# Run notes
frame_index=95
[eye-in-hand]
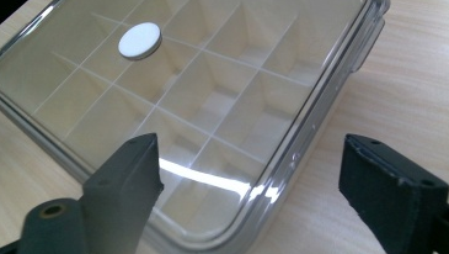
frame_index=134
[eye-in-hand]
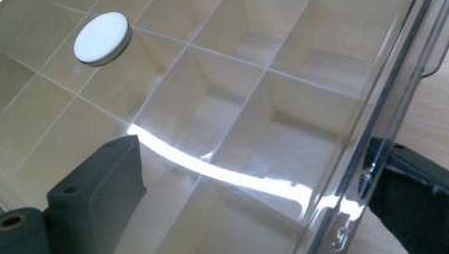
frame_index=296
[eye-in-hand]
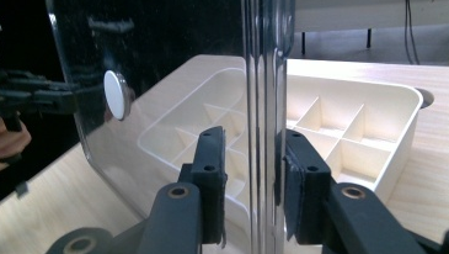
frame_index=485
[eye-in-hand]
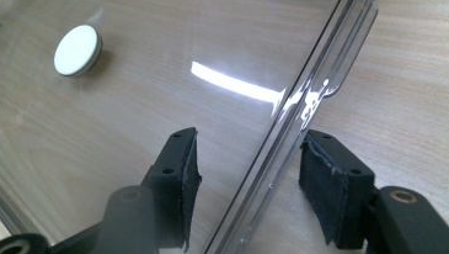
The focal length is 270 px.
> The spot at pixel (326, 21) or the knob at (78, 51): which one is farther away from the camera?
knob at (78, 51)
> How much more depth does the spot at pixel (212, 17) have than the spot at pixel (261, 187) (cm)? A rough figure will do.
5
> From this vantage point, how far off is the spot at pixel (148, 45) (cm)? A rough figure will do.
17
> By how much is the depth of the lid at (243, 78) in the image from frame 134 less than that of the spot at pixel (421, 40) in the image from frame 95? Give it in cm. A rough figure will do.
7
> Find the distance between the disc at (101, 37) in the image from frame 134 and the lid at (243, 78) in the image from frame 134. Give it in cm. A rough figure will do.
8
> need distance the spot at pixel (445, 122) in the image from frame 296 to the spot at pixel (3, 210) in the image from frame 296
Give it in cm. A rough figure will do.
72
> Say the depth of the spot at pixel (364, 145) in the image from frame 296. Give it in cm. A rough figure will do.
27
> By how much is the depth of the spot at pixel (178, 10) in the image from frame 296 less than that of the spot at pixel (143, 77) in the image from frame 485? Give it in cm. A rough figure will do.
2
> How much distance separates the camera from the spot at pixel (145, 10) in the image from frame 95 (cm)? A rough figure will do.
30
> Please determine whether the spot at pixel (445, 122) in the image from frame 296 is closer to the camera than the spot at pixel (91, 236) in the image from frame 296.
No
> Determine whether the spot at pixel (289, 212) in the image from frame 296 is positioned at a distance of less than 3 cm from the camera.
No
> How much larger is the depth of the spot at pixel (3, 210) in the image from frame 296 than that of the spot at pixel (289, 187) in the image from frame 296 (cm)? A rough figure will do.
42
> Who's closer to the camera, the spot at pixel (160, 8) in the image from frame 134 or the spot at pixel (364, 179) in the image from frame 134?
spot at pixel (364, 179) in the image from frame 134
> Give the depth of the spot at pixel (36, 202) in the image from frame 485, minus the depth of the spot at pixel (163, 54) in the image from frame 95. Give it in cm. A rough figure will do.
-11
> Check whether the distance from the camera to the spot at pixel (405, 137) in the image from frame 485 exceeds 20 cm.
No
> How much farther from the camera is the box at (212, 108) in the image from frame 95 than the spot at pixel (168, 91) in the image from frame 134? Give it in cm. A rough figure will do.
8
